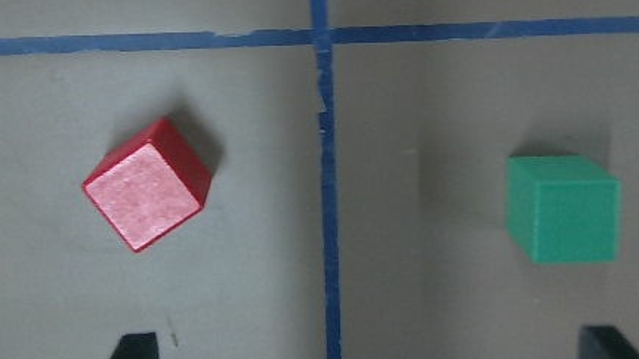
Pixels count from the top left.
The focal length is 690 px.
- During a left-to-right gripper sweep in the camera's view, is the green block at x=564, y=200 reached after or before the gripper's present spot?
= after
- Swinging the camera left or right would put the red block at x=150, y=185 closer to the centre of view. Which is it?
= left
